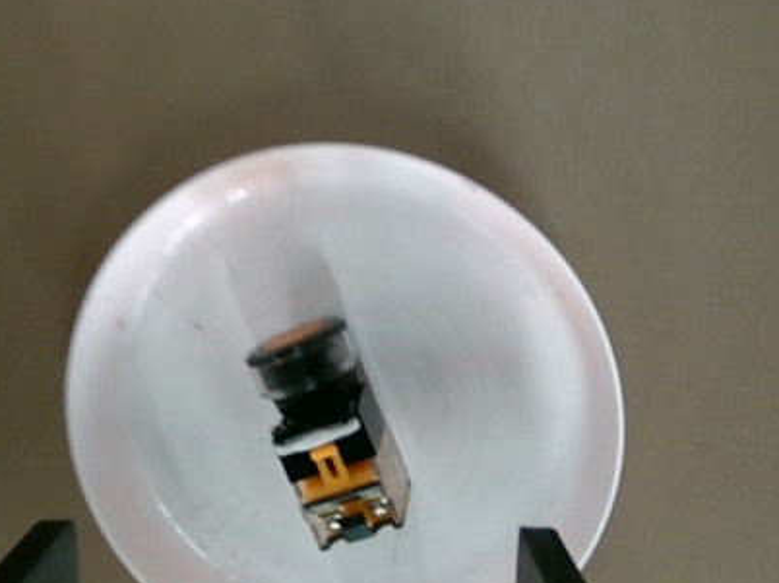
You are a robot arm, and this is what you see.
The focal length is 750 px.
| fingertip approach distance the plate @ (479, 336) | 88 mm |
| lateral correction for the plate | right |
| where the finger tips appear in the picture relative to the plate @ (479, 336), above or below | below |
